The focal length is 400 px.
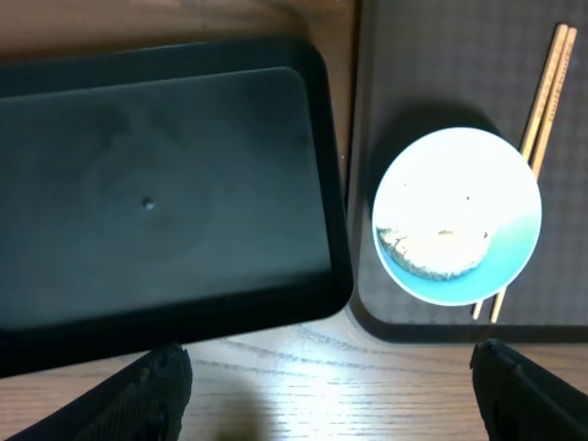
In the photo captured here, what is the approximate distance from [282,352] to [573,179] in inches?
10.96

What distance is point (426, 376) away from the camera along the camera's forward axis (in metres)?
0.33

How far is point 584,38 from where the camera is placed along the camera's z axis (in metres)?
0.30

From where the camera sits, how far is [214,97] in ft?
0.95

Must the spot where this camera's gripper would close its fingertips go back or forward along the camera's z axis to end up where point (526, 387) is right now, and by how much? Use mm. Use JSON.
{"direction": "back", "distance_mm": 26}

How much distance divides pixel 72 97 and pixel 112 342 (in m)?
0.17

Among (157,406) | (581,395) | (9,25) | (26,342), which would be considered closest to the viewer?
(581,395)

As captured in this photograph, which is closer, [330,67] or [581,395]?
[581,395]

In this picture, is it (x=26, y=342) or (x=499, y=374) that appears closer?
(x=499, y=374)

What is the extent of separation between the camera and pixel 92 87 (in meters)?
0.29

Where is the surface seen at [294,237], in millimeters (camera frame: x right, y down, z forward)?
(1, 13, 304)

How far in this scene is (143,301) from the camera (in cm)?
30.5

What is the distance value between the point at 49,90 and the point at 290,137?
6.55 inches

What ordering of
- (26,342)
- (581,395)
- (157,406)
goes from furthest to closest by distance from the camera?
(26,342), (157,406), (581,395)

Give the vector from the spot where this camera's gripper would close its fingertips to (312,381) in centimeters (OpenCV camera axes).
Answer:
(0.8, 9.7, 22.7)

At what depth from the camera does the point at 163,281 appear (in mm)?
304

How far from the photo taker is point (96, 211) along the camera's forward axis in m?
0.30

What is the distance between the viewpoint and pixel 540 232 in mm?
313

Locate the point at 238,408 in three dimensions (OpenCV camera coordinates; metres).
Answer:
(-0.044, 0.151, 0.322)

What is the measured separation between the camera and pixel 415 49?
0.960 feet

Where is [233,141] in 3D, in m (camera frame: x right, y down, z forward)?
(-0.043, -0.057, 0.294)

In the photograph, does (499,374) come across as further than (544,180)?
No

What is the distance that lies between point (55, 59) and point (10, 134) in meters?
0.07

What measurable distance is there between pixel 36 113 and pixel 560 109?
1.289ft

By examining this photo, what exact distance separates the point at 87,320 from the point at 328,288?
0.18 metres

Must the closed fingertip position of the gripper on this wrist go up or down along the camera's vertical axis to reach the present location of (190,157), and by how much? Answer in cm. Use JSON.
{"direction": "up", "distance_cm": 7.9}

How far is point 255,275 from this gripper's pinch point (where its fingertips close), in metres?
0.21
